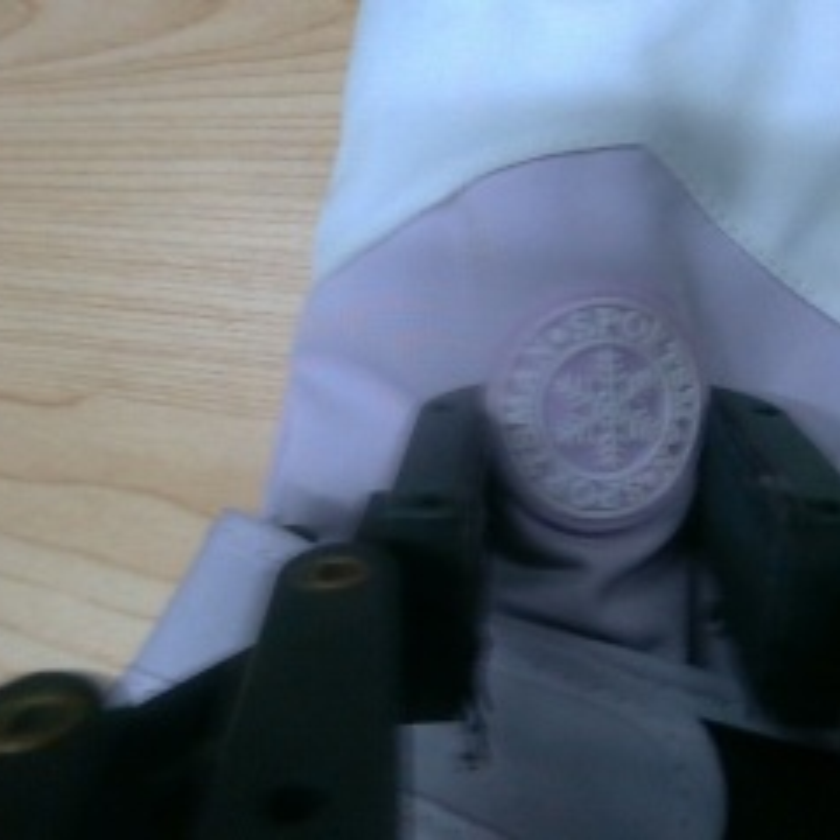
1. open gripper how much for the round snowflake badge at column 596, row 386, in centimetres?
2.5 centimetres
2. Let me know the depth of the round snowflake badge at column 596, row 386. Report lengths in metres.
0.090 metres
